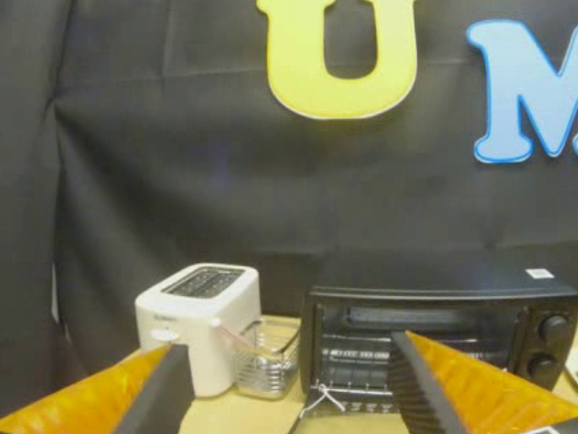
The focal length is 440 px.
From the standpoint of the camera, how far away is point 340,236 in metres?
0.870

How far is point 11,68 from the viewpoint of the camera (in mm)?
738

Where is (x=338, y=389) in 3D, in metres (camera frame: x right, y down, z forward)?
(0.070, 0.278, 0.570)

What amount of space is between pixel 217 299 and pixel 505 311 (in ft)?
1.302

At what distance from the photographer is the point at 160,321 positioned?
57.2 cm

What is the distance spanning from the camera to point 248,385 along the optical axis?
2.020 feet

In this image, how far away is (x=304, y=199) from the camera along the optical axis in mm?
875

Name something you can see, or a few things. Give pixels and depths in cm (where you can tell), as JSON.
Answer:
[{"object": "small wire basket", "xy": [270, 358]}, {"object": "white toaster", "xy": [199, 306], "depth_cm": 57.7}, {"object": "black electric oven", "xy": [438, 315]}]

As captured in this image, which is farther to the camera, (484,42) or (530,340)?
(484,42)

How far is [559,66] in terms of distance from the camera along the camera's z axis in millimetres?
725

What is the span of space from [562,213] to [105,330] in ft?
3.550

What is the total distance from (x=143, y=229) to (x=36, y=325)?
0.366 metres

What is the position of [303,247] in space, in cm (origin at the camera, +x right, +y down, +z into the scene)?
(2.9, 7.2, 88.9)

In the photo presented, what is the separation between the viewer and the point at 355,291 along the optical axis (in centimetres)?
54.4

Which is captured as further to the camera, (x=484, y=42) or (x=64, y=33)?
(x=64, y=33)

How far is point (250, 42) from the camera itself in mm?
856

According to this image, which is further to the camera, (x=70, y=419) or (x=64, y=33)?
(x=64, y=33)

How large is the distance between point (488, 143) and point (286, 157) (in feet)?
1.336
